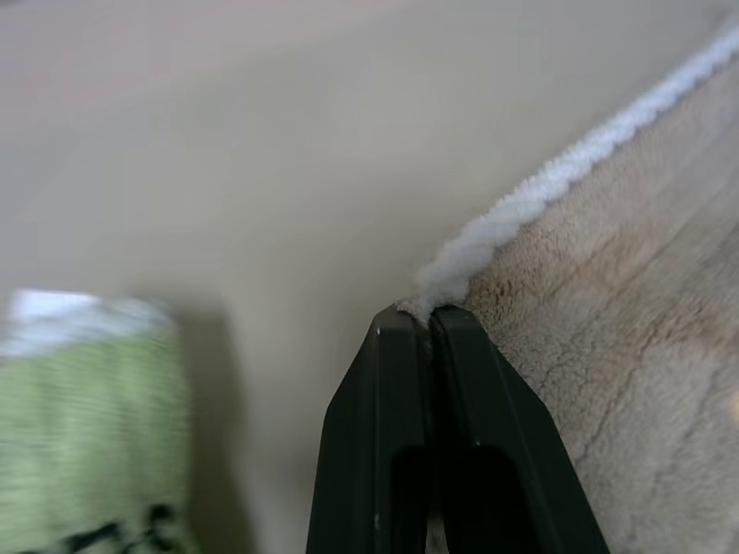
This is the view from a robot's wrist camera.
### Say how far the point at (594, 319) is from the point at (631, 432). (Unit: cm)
2.3 centimeters

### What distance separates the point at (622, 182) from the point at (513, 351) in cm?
5.4 centimeters

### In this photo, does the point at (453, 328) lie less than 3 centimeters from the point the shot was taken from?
no

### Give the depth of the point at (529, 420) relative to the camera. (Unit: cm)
6.3 centimeters

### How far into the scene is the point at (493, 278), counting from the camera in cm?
10.0 centimeters

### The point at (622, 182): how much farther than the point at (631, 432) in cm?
3.0 centimeters

